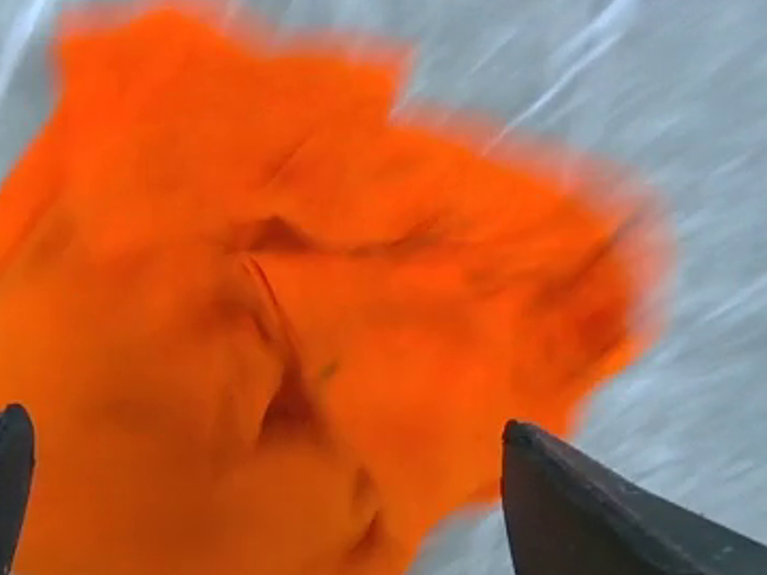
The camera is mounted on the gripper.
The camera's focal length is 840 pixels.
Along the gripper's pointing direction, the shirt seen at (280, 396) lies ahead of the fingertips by 0.109 metres.
